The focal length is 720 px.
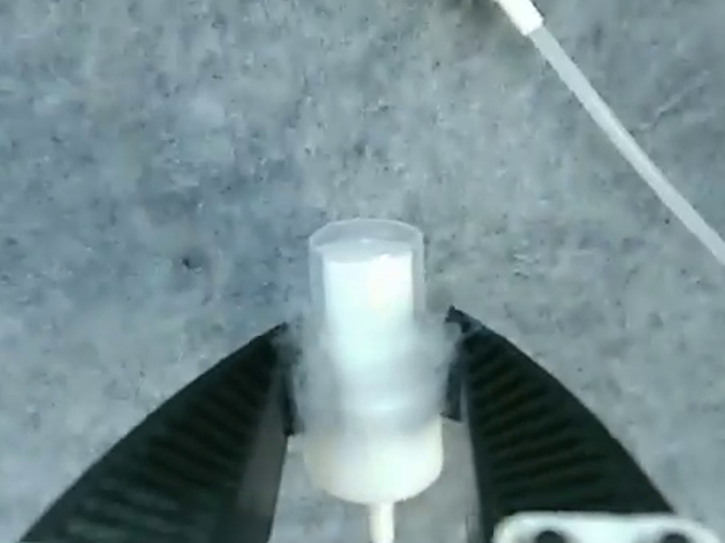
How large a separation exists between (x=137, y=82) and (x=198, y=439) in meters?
0.071

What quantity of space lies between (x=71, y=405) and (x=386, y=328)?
0.276 ft

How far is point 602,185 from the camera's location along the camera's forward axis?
142 mm

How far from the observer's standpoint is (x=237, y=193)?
0.473 ft

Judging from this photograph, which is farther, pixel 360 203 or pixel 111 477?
pixel 360 203

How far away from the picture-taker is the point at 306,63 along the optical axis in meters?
0.134

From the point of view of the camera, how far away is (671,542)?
80 mm

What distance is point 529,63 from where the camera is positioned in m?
0.133

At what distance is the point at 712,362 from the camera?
15.6 centimetres

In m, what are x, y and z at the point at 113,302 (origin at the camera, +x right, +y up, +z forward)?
(-0.053, -0.007, 0.155)

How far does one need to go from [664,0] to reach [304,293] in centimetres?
8.8

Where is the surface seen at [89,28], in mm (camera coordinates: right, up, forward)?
(-51, 45, 132)

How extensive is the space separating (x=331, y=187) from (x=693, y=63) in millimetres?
71

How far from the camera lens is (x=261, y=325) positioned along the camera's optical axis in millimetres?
156

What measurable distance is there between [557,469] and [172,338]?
0.092 m

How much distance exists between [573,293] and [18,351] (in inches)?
4.72

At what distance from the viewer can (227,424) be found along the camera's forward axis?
4.19 inches

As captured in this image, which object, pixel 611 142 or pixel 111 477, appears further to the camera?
pixel 611 142

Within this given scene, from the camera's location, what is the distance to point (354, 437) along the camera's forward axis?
4.92 inches

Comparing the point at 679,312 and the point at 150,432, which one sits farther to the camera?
the point at 679,312

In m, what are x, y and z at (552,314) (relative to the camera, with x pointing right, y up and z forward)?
(0.039, -0.009, 0.153)
